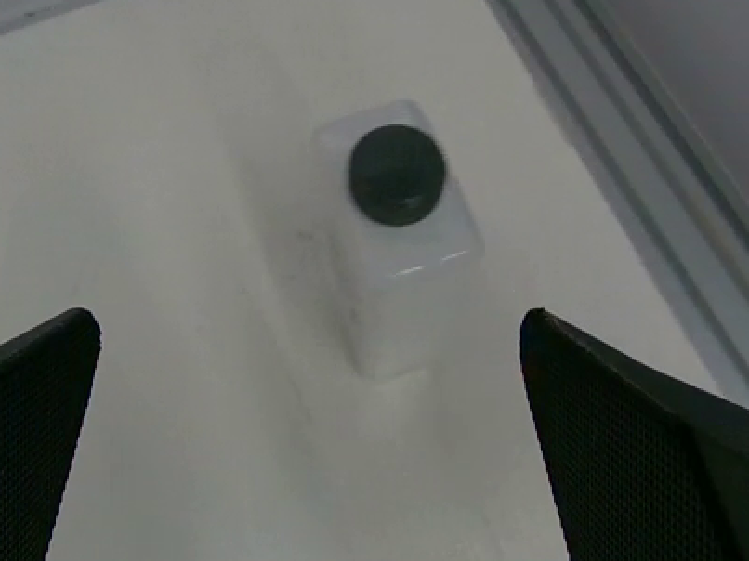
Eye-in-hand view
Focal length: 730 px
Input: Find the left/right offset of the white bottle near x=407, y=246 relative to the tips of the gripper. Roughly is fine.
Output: right 3cm
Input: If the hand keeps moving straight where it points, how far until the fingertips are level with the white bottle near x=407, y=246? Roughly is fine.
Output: 8cm
